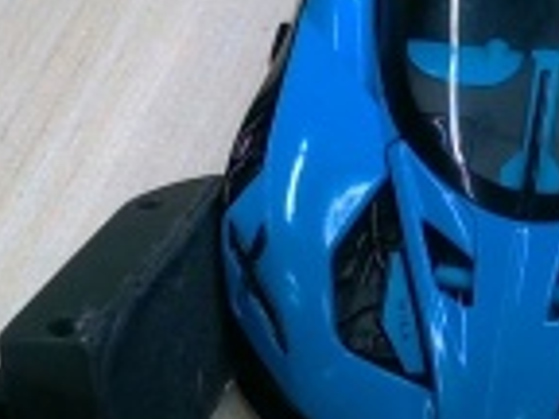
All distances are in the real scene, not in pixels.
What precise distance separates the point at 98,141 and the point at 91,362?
2.73 inches

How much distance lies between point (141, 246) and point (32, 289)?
50 mm

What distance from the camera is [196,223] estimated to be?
0.084m

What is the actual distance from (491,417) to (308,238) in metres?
0.024

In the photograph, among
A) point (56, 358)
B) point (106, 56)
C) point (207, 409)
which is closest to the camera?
point (56, 358)

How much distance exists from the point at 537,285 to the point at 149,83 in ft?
0.253

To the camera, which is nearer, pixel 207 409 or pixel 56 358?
pixel 56 358

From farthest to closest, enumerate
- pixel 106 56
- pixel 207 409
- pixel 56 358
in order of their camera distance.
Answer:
1. pixel 106 56
2. pixel 207 409
3. pixel 56 358

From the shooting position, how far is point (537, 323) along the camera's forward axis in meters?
0.074

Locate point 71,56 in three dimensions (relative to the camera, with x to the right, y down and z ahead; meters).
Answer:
(-0.031, -0.024, 0.138)

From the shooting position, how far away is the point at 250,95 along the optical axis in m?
0.128

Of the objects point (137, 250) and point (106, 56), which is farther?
point (106, 56)

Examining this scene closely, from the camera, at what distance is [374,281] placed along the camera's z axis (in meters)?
0.080

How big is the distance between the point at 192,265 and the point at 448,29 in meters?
0.034

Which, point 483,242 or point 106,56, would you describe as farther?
point 106,56

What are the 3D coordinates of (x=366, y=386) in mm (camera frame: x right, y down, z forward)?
(8, 16, 78)

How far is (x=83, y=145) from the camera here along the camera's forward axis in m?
0.131

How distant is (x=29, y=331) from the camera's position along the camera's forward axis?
2.66 inches

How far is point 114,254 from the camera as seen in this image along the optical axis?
0.078 meters

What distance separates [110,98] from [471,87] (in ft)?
0.223

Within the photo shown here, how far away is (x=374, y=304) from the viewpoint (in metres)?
0.079

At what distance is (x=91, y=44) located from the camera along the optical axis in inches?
5.46

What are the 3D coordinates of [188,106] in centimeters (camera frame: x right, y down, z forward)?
(-1.3, -1.5, 13.0)
